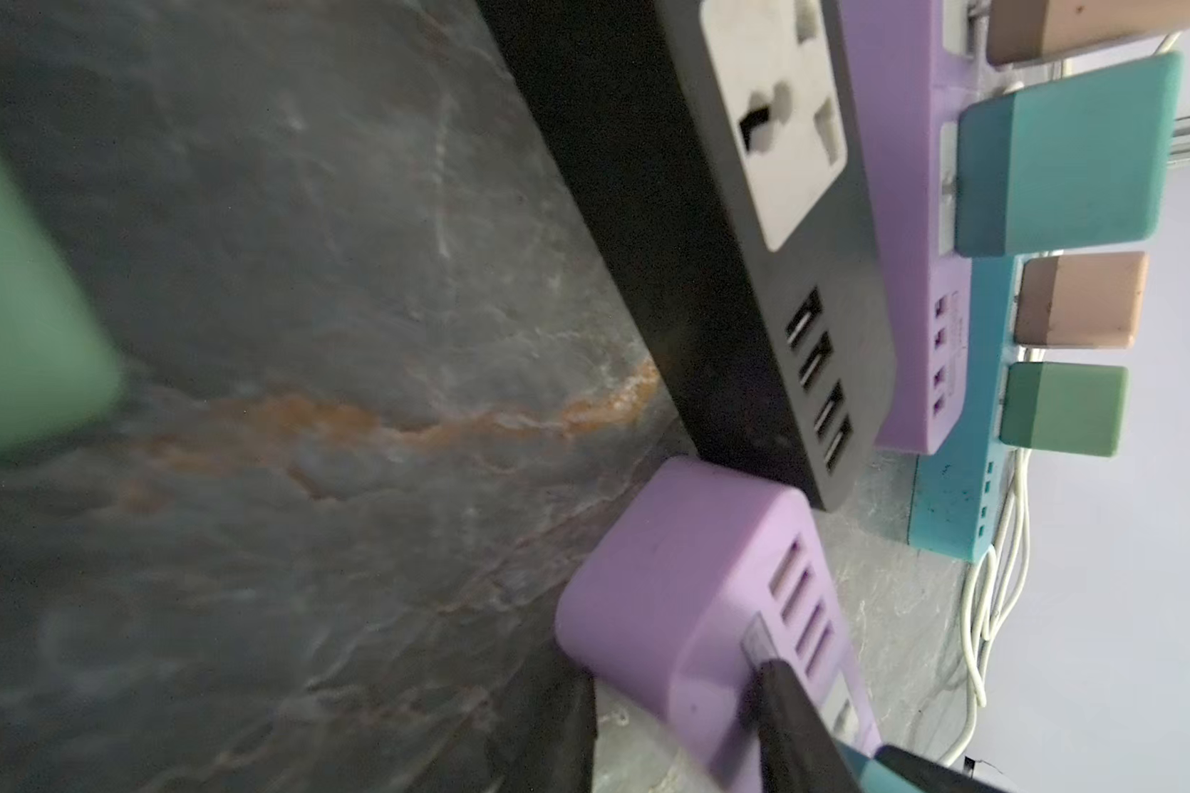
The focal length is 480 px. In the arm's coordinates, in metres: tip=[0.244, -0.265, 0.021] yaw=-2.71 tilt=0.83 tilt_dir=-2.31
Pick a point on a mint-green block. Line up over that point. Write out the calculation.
Mint-green block: at (1064, 147)
Going straight down, the gripper lands at: (659, 697)
Error right in the image ≈ 0.113 m
Error up in the image ≈ 0.112 m
Image right, in the arm's axes = (cos(yaw), sin(yaw)) = (cos(-2.71), sin(-2.71)) = (-0.908, -0.418)
Image up, in the arm's axes = (-sin(yaw), cos(yaw)) = (0.418, -0.908)
Move = error right × image right + error up × image up = 0.113 × (-0.908, -0.418) + 0.112 × (0.418, -0.908) = (-0.056, -0.149) m
New position = tip + move = (0.244, -0.265) + (-0.056, -0.149) = (0.188, -0.414) m
Distance to move = √((-0.056)² + (-0.149)²) = 0.159 m
Already lined up (within 0.02 m)? 0.159 ≥ 0.02, so no
